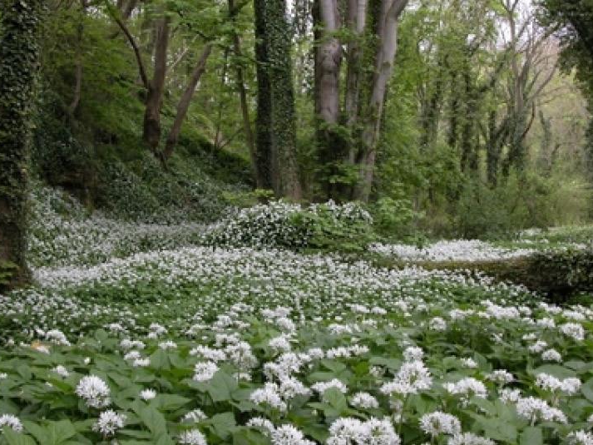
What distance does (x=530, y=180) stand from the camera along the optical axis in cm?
2715

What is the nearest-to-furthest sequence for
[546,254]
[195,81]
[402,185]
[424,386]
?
[424,386], [546,254], [402,185], [195,81]

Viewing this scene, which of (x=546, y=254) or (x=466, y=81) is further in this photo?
(x=466, y=81)

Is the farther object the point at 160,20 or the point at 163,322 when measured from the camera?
the point at 160,20

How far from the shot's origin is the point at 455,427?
2105 mm

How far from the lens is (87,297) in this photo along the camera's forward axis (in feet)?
27.9

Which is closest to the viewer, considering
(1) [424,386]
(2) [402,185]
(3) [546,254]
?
(1) [424,386]

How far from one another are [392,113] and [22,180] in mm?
13202

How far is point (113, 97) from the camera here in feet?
68.6

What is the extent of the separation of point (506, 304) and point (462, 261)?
206 centimetres

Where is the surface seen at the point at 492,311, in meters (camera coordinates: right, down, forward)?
(1.37, 0.62, 4.19)

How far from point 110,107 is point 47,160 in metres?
3.27

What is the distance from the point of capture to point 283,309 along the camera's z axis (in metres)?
4.22

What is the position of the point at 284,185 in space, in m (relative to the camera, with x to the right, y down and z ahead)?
(-0.31, -0.92, 15.23)

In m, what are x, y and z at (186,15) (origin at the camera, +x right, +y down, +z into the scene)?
(-2.68, -5.06, 14.77)

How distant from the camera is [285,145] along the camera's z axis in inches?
591

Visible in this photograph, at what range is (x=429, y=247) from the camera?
47.1ft

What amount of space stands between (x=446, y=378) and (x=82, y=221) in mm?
15571

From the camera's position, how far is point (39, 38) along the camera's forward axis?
925 cm

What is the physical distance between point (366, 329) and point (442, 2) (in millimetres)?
29925

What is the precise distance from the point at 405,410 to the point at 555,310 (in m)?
2.90

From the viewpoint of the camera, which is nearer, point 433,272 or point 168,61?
point 433,272

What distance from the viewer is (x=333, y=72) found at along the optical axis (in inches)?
618
